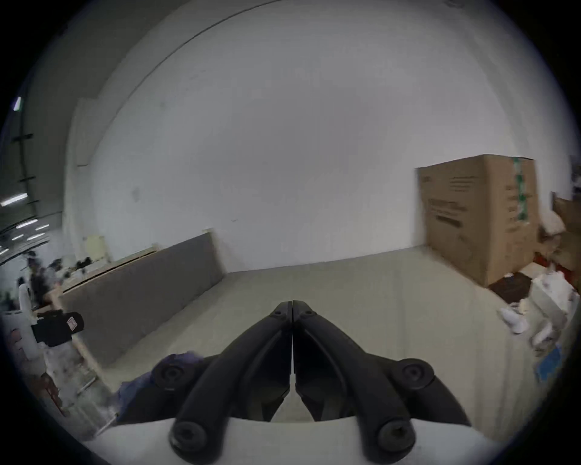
Q1. Work out how much farther the point at (185, 110) lies from the camera than the point at (225, 311) does. Report lengths in inches. Leave out the unit.
A1. 12.8

Q2. Work out how much farther the point at (219, 224) lies from the camera than the point at (257, 333) does. Report lengths in inches. Leave out the unit.
A2. 45.7

Q3. Work out how much farther the point at (162, 138) lies from the camera than the point at (390, 334) does. Report lengths in inches. Leave out the unit.
A3. 30.5

Q4. What's the z-distance of the point at (221, 160) from the camera, in inches? Leave out the unit.
A4. 43.7

